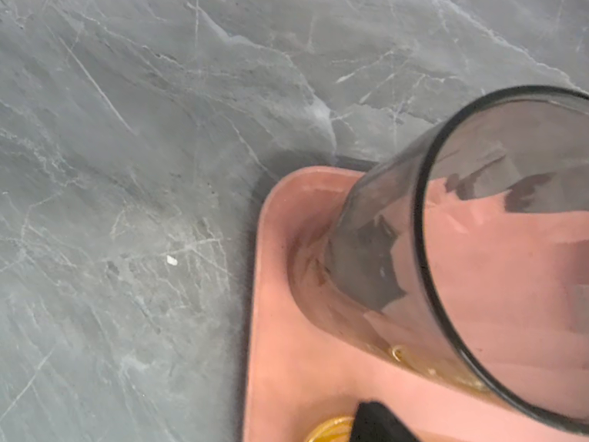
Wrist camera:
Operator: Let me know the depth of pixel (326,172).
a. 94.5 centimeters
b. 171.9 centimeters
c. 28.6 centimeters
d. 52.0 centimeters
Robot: c. 28.6 centimeters
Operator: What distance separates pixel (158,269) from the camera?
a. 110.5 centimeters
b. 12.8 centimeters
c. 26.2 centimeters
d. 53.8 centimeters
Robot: c. 26.2 centimeters
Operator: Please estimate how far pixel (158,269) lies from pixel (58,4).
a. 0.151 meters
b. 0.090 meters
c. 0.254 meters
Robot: a. 0.151 meters
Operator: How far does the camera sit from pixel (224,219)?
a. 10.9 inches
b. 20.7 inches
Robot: a. 10.9 inches
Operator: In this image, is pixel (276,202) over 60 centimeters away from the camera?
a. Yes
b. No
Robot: b. No
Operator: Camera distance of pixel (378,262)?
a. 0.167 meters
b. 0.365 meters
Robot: a. 0.167 meters
